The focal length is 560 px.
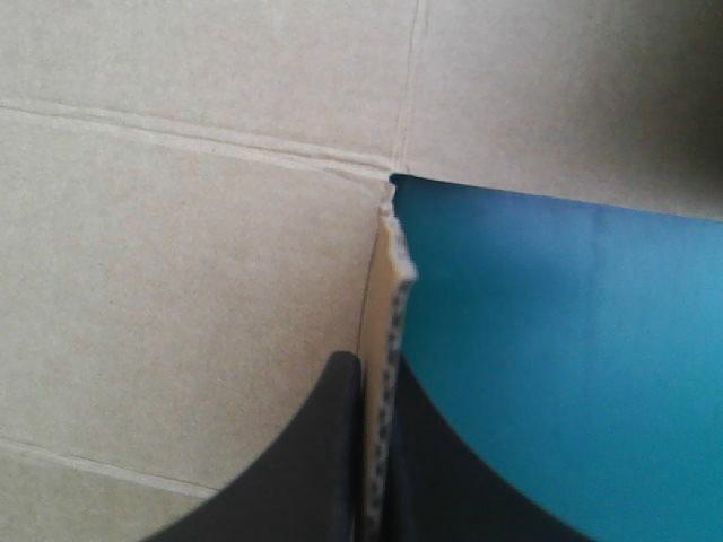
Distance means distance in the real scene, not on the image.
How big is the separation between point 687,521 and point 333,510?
151mm

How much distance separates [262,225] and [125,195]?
0.142 feet

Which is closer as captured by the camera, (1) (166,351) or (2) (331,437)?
(2) (331,437)

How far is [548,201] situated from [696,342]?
57 millimetres

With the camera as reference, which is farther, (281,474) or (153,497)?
(153,497)

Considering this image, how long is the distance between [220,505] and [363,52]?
123 millimetres

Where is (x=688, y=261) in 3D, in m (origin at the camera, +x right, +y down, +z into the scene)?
(0.089, 0.004, 0.153)

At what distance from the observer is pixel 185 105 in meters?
0.163

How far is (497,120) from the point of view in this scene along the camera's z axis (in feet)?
0.500

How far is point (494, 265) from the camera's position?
0.524 feet

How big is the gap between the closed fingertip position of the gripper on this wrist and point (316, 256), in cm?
5.5

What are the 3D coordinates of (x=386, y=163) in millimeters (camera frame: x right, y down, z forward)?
(8, -23, 159)

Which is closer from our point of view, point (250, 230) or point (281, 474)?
point (281, 474)

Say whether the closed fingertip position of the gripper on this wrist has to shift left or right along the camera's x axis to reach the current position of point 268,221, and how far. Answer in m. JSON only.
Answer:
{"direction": "left", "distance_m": 0.029}

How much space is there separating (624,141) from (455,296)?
0.061 meters

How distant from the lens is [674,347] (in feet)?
0.517

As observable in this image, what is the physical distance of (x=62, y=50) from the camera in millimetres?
166

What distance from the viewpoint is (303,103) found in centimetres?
15.9

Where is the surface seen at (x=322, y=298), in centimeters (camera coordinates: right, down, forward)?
(-1.1, 1.6, 16.8)

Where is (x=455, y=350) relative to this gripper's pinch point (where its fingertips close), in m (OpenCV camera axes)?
(0.027, -0.001, 0.043)

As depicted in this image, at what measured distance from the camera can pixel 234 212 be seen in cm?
16.7

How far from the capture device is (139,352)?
0.588 feet

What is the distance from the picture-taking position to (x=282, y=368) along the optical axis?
0.174 m

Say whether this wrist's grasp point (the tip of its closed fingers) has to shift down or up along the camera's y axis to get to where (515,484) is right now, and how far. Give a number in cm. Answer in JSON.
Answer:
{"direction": "down", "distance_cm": 4.1}

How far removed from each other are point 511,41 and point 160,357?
14.0 centimetres
